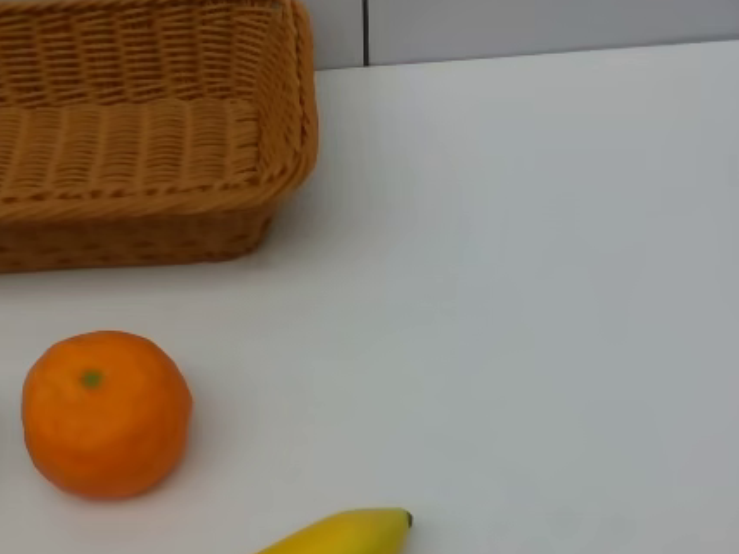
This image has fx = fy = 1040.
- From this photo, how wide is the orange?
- 0.069 metres
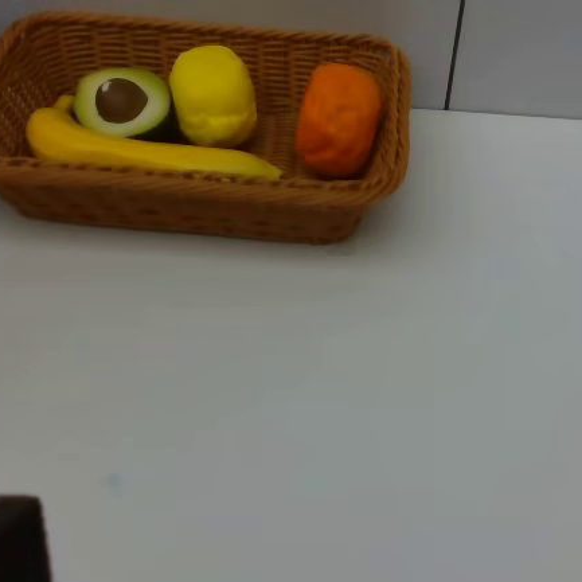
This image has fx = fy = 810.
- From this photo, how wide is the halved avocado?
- 0.069 metres
